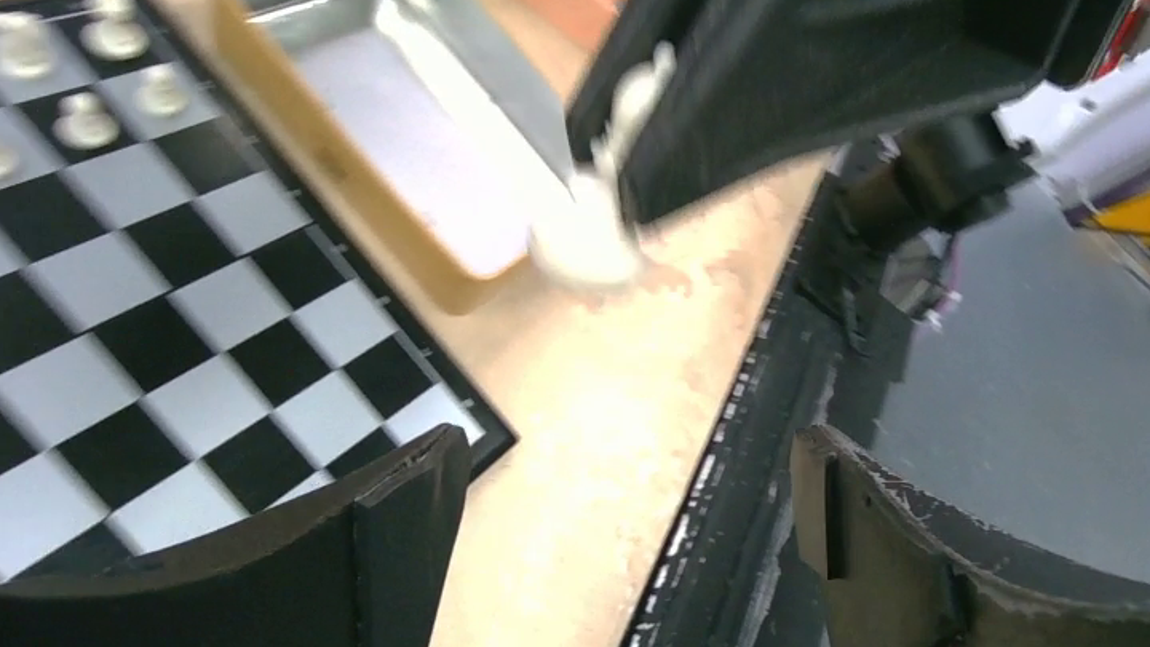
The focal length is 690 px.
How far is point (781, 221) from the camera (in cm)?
52.3
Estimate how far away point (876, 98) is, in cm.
11.6
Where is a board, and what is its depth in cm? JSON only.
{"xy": [214, 361], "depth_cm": 28.0}
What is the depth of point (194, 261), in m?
0.289
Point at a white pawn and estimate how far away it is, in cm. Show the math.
Position in the image: (88, 127)
Edges: (64, 100), (99, 145)
Size in the image = √((99 − 64)² + (145 − 100)²) = 57 px
Physical size ≈ 2.4 cm
Depth = focal length × physical size / size in the image = 690 × 2.4 / 57 = 29.1 cm
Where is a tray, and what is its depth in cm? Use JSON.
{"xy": [412, 103], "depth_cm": 38.7}
